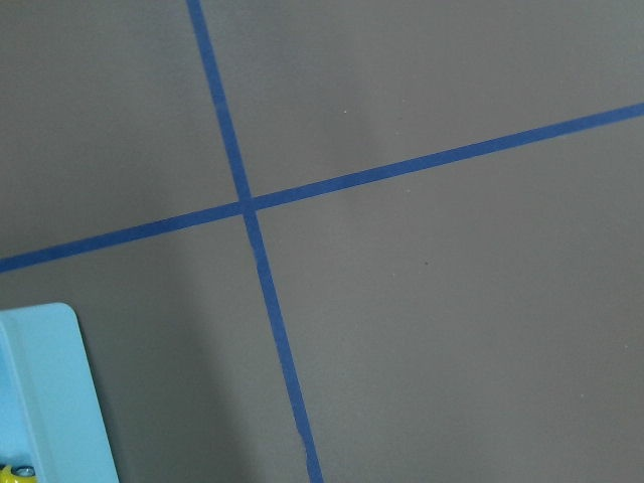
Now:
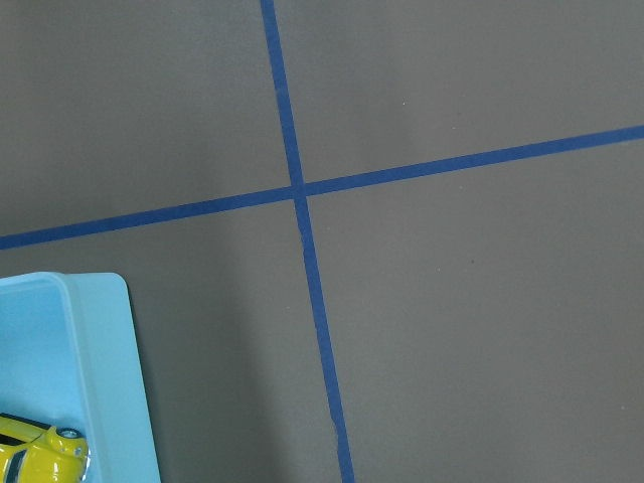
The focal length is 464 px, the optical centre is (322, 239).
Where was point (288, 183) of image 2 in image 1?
[235, 199]
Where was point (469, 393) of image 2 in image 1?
[432, 393]
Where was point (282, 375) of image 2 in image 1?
[244, 393]
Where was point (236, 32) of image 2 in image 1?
[172, 49]
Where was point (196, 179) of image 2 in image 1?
[141, 201]
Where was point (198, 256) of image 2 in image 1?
[149, 279]
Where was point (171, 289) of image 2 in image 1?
[123, 315]
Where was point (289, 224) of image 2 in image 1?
[240, 240]
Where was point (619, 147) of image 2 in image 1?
[557, 141]
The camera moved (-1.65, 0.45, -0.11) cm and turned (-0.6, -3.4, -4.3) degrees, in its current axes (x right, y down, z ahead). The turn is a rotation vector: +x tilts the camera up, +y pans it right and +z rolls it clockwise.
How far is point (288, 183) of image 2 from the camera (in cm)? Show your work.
Match in image 1: (235, 199)
Lens distortion: small
With the camera's turn undone = (235, 199) rotated by (0.6, 3.4, 4.3) degrees = (267, 189)
Parallax in x = 267 - 288 = -21 px
Pixels from centre = 267 - 322 = -55 px
Depth = (focal length * move right - pixels from centre * move ahead) / parallax = (464 * (-1.65) - (-55) * (-0.11)) / (-21) = (-765.6 - 6.05) / (-21) = -771.65 / (-21) = 36.7 cm
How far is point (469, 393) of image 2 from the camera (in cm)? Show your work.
Match in image 1: (432, 393)
Lens distortion: small
With the camera's turn undone = (432, 393) rotated by (0.6, 3.4, 4.3) degrees = (449, 399)
Parallax in x = 449 - 469 = -20 px
Pixels from centre = 449 - 322 = 127 px
Depth = (focal length * move right - pixels from centre * move ahead) / parallax = (464 * (-1.65) - 127 * (-0.11)) / (-20) = (-765.6 - (-13.97)) / (-20) = -751.63 / (-20) = 37.6 cm
